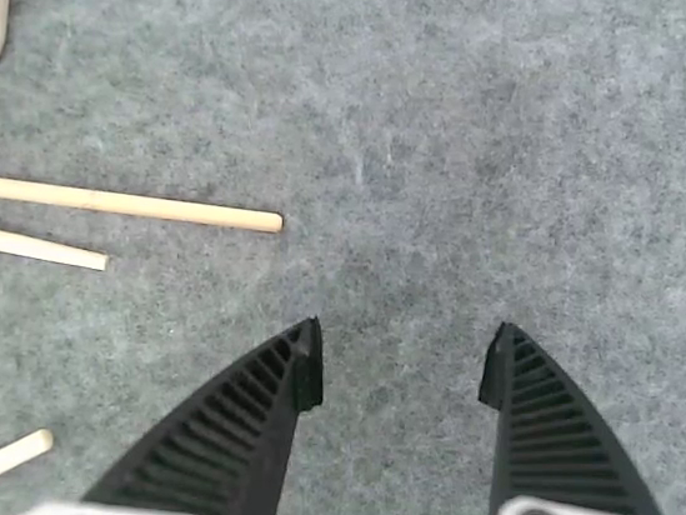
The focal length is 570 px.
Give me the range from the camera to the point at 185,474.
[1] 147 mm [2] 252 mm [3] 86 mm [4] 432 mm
[3] 86 mm
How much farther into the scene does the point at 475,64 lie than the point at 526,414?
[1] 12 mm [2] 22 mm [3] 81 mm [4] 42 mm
[3] 81 mm
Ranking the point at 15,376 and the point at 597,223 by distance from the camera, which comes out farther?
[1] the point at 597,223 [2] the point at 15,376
[1] the point at 597,223
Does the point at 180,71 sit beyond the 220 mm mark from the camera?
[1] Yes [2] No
[2] No
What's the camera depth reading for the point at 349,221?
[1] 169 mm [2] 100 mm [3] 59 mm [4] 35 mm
[1] 169 mm
